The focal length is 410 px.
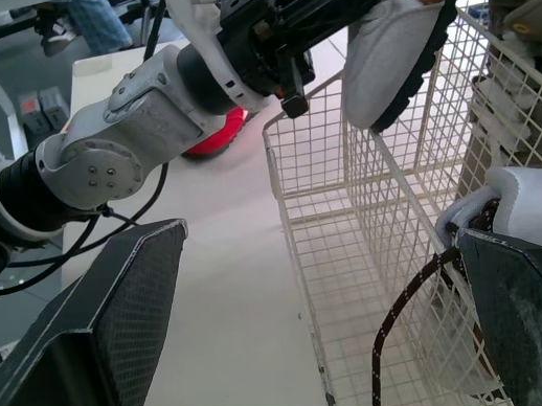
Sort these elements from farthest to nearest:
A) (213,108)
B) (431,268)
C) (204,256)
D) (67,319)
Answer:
(204,256) → (213,108) → (431,268) → (67,319)

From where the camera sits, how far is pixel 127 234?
0.275 feet

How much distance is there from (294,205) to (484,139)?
0.186 meters

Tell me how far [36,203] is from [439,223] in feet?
0.818

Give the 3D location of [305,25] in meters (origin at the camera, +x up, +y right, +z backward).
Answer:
(0.088, 0.017, -0.204)

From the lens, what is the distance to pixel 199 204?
41.8 centimetres

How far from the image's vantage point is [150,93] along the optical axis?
236mm

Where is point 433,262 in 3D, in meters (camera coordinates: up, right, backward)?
(-0.025, 0.069, -0.169)

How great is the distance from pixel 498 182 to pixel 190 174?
1.148 feet

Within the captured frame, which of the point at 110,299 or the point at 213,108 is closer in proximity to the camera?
the point at 110,299

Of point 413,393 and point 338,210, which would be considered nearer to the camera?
point 413,393

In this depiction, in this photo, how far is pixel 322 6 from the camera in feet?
0.641

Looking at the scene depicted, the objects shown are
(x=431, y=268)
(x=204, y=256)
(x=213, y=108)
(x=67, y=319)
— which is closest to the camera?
(x=67, y=319)

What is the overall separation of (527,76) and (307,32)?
0.385ft

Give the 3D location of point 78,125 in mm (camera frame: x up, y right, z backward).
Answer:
(48, -118, -258)

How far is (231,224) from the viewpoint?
1.292 feet

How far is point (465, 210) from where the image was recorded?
0.566ft

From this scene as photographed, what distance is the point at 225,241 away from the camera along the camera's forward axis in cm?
38.1

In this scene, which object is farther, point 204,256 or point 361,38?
point 204,256

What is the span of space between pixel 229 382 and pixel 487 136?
0.243 m

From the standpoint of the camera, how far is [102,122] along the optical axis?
0.249m

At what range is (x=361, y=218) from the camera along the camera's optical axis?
1.230ft

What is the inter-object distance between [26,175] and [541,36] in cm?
30.2
